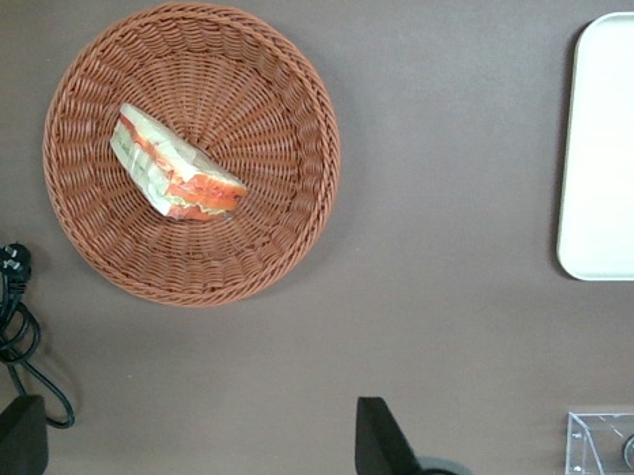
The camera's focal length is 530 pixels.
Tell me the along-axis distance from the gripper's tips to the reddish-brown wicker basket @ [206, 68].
Approximately 0.402m.

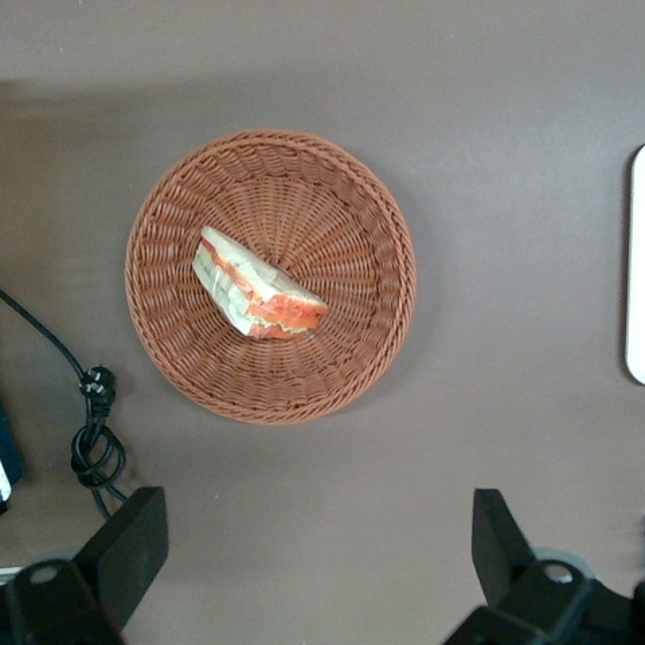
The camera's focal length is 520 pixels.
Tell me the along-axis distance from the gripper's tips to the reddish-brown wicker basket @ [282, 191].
Approximately 0.410m.

